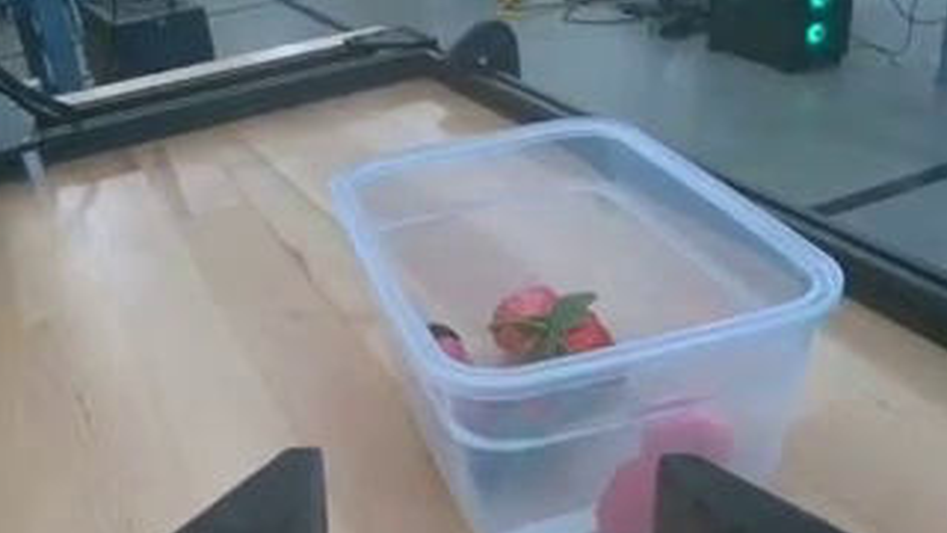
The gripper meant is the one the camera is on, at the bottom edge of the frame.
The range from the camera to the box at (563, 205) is 39.0 centimetres.
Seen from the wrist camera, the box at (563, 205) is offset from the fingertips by 5.4 centimetres right.
